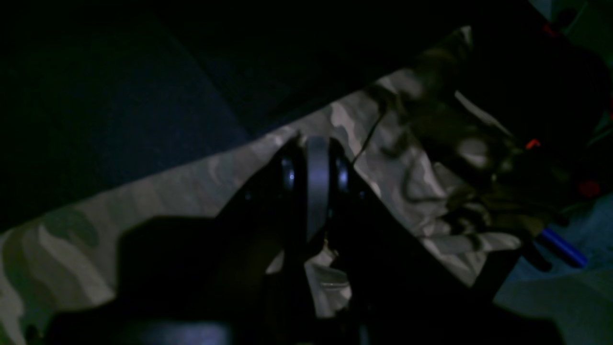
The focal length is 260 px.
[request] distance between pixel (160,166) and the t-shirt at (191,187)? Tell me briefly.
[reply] roughly 0.028 meters
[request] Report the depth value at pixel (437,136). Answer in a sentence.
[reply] Pixel (437,136) sits about 0.241 meters away.
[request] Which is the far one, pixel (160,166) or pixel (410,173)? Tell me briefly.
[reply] Looks like pixel (410,173).
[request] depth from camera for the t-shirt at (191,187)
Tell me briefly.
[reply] Roughly 0.183 meters from the viewpoint.
